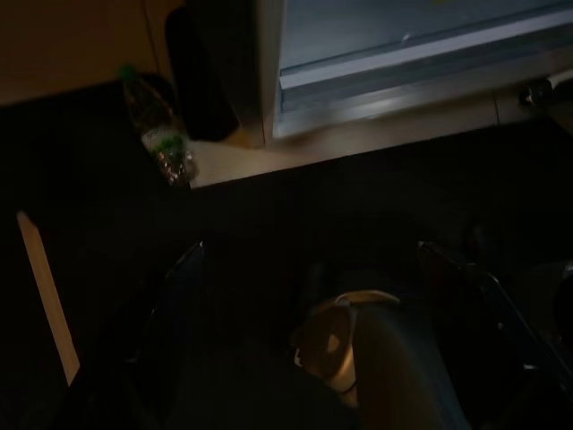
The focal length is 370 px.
From the camera's viewpoint, the farther of the spot at pixel (x=504, y=30) and the spot at pixel (x=163, y=77) is the spot at pixel (x=163, y=77).
The distance between the lens and the spot at pixel (x=182, y=171) is 62.3cm.
The distance from the camera to the spot at pixel (x=366, y=60) is 36.5cm.
The camera sees the spot at pixel (x=66, y=299) at a depth of 67.1cm.
Seen from the camera, the spot at pixel (x=182, y=210) lies at a depth of 67.5cm.
Going straight from the spot at pixel (x=66, y=299) to the spot at pixel (x=504, y=30) covers 77.8cm.
The depth of the spot at pixel (x=166, y=196) is 67.0cm.
